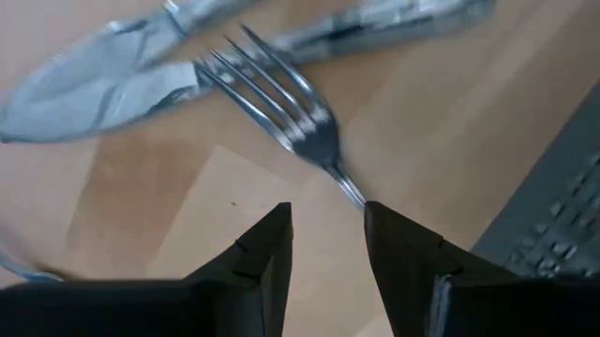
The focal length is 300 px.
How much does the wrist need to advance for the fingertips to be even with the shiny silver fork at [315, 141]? approximately 4.2 centimetres
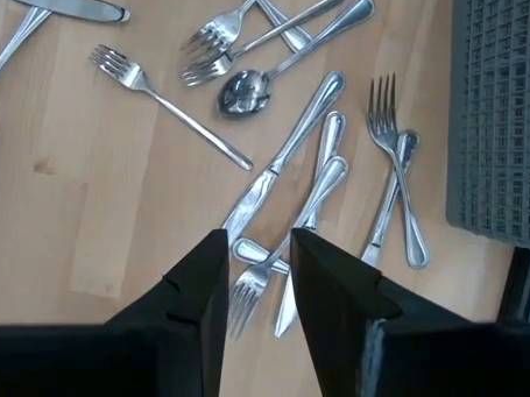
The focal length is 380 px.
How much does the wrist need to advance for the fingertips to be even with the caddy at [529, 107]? approximately 18.8 centimetres
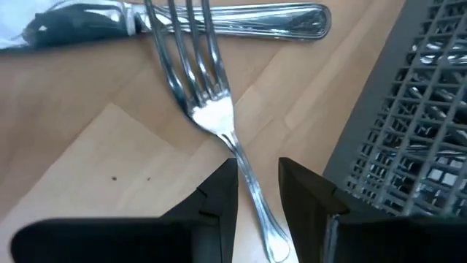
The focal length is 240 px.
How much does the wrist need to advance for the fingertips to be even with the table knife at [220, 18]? approximately 2.7 centimetres
